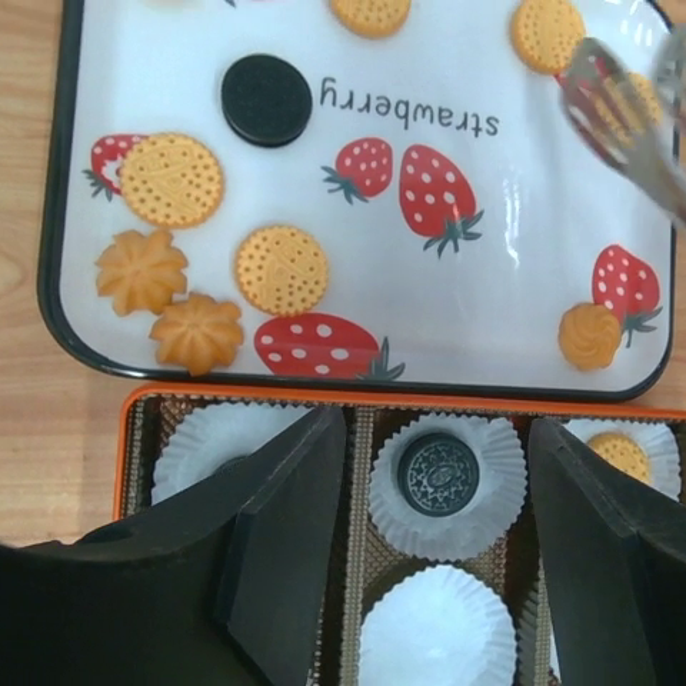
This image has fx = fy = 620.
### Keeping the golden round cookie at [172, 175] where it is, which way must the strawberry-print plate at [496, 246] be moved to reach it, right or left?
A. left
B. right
A

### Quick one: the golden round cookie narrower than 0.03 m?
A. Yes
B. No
B

